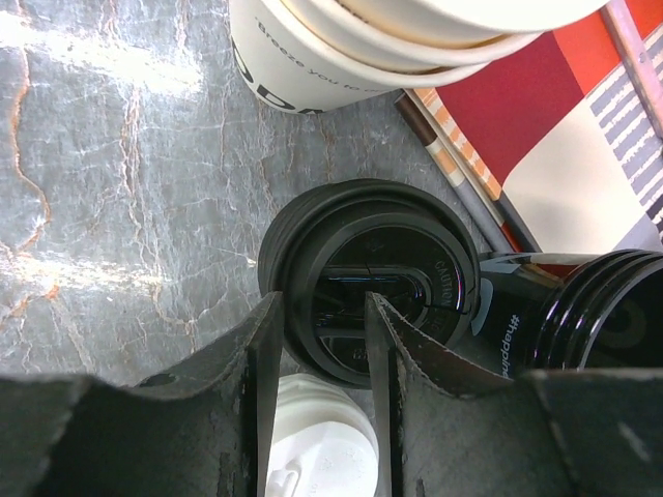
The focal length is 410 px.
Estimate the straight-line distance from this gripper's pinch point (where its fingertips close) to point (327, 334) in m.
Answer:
0.01

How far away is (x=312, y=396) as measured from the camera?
0.647 feet

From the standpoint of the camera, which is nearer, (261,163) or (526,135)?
(261,163)

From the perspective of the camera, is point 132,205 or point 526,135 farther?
point 526,135

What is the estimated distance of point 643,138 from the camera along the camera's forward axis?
0.27 meters

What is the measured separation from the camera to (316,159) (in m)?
0.21

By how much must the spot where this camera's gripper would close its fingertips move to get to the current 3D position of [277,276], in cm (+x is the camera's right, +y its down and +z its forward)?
(-1.9, -1.0, 1.0)

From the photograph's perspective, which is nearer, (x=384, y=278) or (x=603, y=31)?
(x=384, y=278)

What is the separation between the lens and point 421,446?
6.6 cm

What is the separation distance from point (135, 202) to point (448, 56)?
0.15 meters

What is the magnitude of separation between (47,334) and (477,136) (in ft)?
0.78

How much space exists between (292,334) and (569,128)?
0.22 meters

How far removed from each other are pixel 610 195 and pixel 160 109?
282mm

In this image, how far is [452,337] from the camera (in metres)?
0.17

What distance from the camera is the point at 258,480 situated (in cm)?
9.6

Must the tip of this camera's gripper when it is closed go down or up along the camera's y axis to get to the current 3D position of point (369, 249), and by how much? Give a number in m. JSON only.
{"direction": "up", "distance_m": 0.021}

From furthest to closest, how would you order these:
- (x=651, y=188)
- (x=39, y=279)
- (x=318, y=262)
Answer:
(x=651, y=188) → (x=39, y=279) → (x=318, y=262)

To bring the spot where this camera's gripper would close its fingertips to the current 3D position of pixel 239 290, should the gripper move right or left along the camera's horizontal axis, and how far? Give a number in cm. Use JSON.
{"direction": "left", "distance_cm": 4.3}

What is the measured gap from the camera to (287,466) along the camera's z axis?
18.4 cm

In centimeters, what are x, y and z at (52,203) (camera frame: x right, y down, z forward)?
(-12.0, -2.0, 17.4)

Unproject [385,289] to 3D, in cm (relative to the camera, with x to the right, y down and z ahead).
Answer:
(2.2, 1.6, 15.8)

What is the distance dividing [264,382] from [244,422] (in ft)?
0.07

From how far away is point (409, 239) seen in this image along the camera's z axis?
0.503 ft

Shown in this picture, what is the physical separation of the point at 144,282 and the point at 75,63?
9.9 cm

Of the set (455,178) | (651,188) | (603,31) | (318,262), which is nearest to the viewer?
(318,262)

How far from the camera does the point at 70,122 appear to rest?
0.567 ft

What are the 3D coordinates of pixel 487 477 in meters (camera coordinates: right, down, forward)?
(0.018, 0.027, 0.047)
